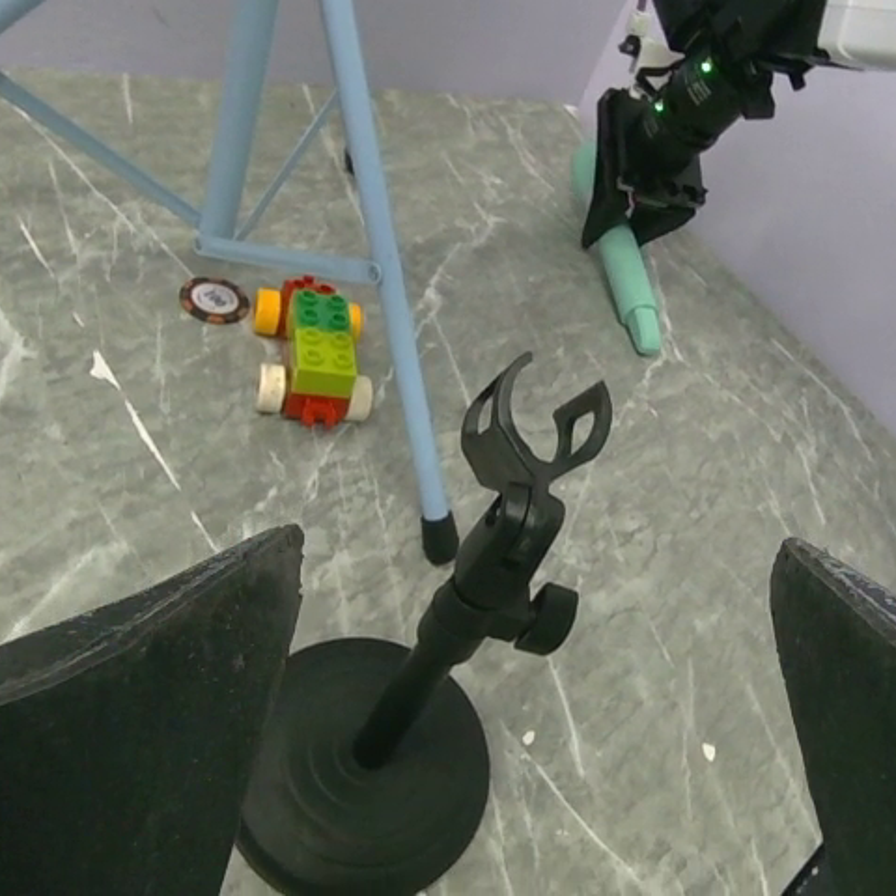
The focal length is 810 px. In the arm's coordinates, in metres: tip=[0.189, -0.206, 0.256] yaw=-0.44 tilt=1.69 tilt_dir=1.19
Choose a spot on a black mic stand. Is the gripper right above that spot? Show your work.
Black mic stand: at (374, 766)
Where the gripper would land: below the picture
Gap right in the picture: about 0.023 m
Gap up in the picture: about 0.057 m
Picture right, in the arm's axes = (cos(yaw), sin(yaw)) = (cos(-0.44), sin(-0.44)) = (0.905, -0.426)
Picture up, in the arm's axes = (-sin(yaw), cos(yaw)) = (0.426, 0.905)
Move = gap right * picture right + gap up * picture up = 0.023 * (0.905, -0.426) + 0.057 * (0.426, 0.905) = (0.045, 0.042) m
New position = tip + move = (0.189, -0.206) + (0.045, 0.042) = (0.234, -0.164) m
Distance to move = sqrt(0.045^2 + 0.042^2) = 0.062 m
Lined up (within 0.02 m)? 0.062 >= 0.02, so no
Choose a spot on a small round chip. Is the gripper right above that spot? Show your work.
Small round chip: at (215, 303)
Where the gripper would land: below the picture
Gap right in the picture: about -0.123 m
Gap up in the picture: about 0.320 m
Picture right, in the arm's axes = (cos(yaw), sin(yaw)) = (cos(-0.44), sin(-0.44)) = (0.905, -0.426)
Picture up, in the arm's axes = (-sin(yaw), cos(yaw)) = (0.426, 0.905)
Move = gap right * picture right + gap up * picture up = -0.123 * (0.905, -0.426) + 0.320 * (0.426, 0.905) = (0.025, 0.342) m
New position = tip + move = (0.189, -0.206) + (0.025, 0.342) = (0.214, 0.136) m
Distance to move = sqrt(0.025^2 + 0.342^2) = 0.343 m
Lined up (within 0.02 m)? 0.343 >= 0.02, so no
